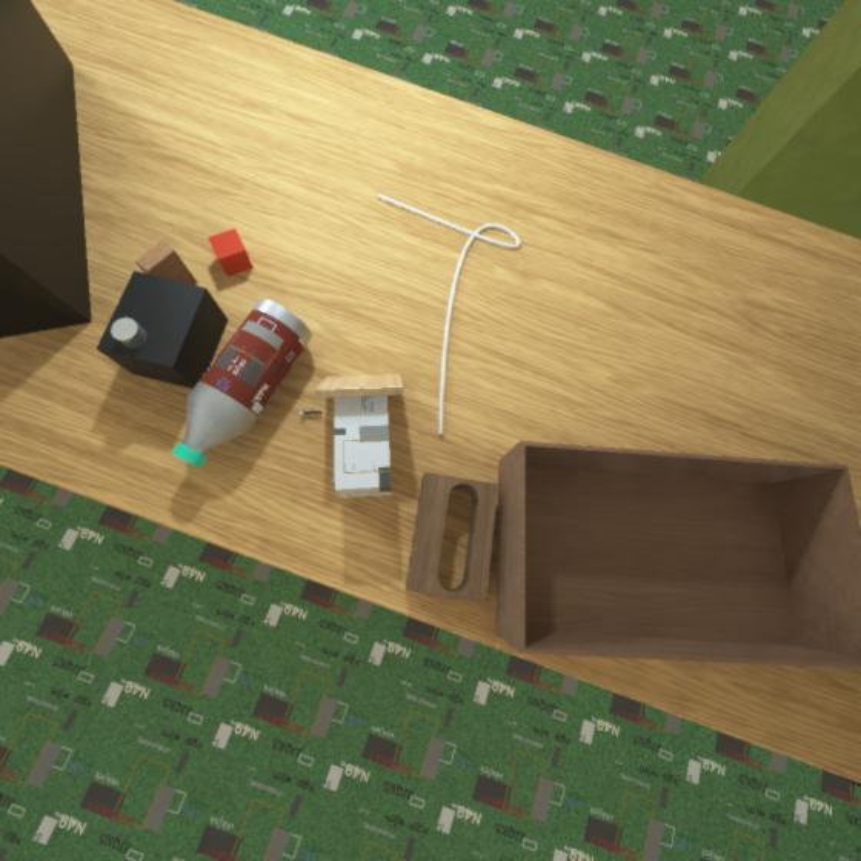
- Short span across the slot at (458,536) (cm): 3
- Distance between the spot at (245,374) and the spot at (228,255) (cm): 17
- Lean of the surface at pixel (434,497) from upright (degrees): 90
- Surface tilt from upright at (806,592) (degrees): 0
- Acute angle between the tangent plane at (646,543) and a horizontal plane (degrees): 0
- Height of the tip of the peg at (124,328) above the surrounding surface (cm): 2
